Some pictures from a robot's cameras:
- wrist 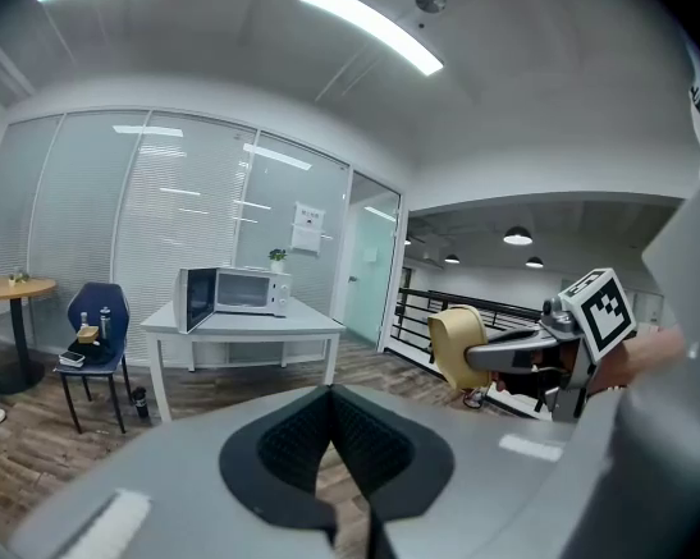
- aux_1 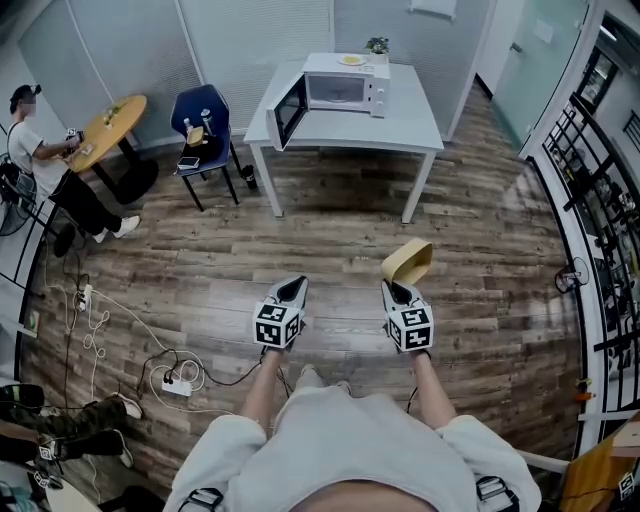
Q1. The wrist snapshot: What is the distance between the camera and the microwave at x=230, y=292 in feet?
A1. Approx. 3.1 feet.

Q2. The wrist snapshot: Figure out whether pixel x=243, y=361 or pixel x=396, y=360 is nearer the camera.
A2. Pixel x=243, y=361.

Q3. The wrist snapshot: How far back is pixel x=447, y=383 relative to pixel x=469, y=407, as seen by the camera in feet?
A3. Approx. 1.6 feet.

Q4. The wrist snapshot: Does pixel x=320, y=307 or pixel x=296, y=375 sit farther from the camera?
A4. Pixel x=320, y=307.

